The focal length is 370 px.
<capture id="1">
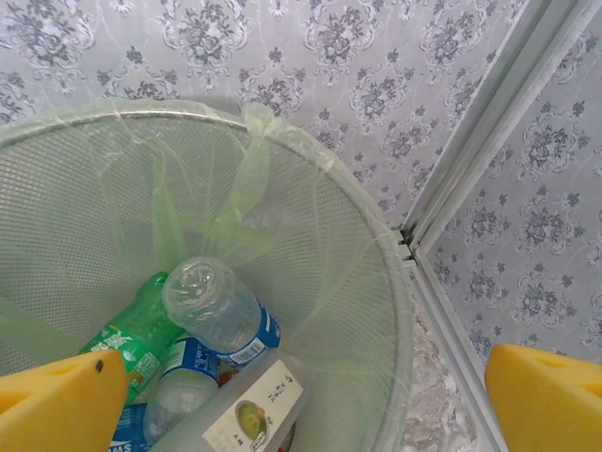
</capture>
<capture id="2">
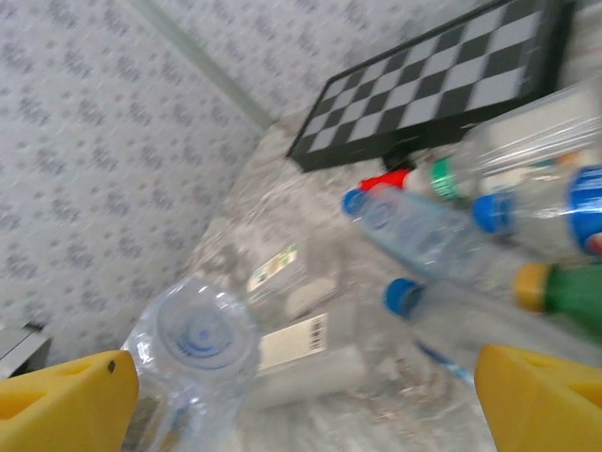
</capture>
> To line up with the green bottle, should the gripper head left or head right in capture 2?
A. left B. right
B. right
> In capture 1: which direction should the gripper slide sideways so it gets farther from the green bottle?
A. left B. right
B. right
